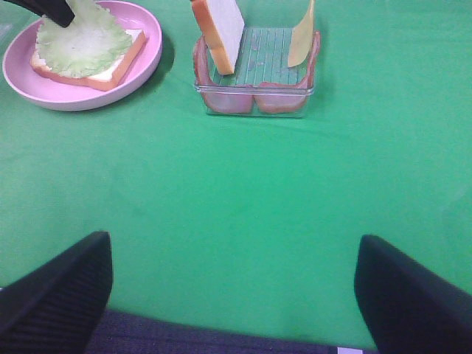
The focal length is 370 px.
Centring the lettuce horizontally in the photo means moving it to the right.
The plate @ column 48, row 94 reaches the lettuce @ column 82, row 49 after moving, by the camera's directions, 4.3 cm to the right, 5.8 cm up and 0.4 cm forward.
